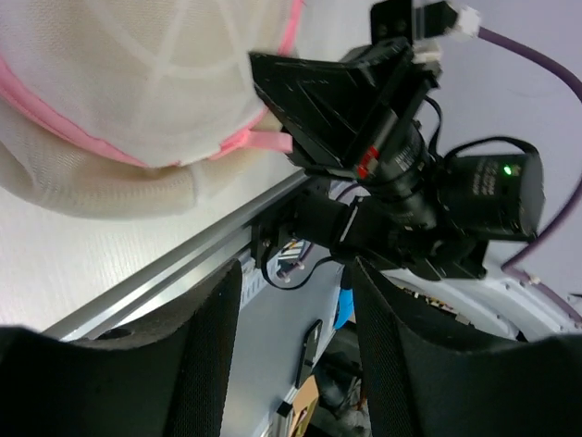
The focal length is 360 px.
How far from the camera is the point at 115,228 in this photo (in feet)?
0.794

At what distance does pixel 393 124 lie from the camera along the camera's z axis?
0.742 feet

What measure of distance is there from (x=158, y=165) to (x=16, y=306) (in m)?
0.125

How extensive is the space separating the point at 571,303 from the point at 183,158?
439mm

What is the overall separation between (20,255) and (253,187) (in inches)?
8.82

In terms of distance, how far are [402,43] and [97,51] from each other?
184mm

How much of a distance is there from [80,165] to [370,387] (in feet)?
0.433

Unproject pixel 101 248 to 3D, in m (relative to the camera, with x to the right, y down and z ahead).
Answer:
(-0.124, 0.020, 0.237)

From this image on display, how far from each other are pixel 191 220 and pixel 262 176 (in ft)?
0.357

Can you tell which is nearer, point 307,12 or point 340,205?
point 307,12

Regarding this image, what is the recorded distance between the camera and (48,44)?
4.58 inches

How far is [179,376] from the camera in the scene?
73mm

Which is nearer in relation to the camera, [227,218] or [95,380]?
[95,380]

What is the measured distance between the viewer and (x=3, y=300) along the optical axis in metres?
0.192

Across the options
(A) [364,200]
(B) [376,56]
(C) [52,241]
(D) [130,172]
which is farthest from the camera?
(A) [364,200]

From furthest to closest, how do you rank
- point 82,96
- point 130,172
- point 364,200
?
point 364,200, point 130,172, point 82,96

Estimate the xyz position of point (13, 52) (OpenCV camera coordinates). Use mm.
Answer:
(-85, -51, 111)

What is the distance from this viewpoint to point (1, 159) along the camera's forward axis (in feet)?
0.435

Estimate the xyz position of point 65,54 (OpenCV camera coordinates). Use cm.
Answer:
(-7.5, -5.4, 12.0)

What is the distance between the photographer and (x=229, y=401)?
0.512 meters

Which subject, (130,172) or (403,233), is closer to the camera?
(130,172)

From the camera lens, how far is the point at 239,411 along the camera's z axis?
1.822ft

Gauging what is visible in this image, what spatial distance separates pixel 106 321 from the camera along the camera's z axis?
0.260 metres
